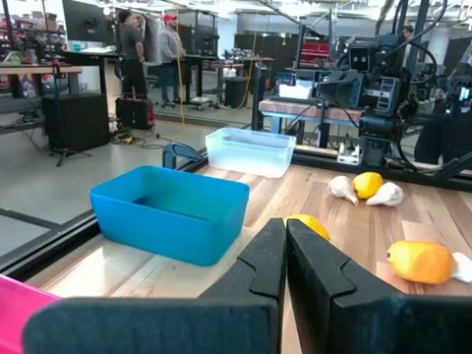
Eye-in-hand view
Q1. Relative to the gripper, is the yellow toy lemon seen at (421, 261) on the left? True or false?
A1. false

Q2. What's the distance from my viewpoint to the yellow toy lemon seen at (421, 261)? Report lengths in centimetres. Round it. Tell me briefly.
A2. Estimated at 36 centimeters.

